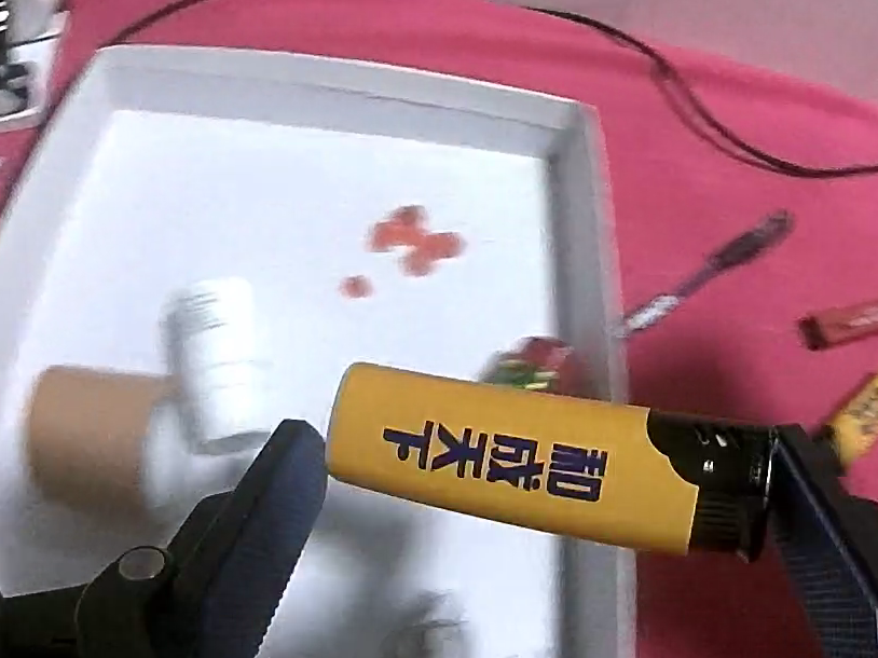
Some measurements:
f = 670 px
Moving the white box located at 178,167 which way, right or left, would make it more off-centre in the picture? Return JSON.
=> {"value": "left"}
If you cut the picture in two and binned the half without the part of the white box located at 178,167, which half, left or right, did you bin? Return JSON.
=> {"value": "right"}
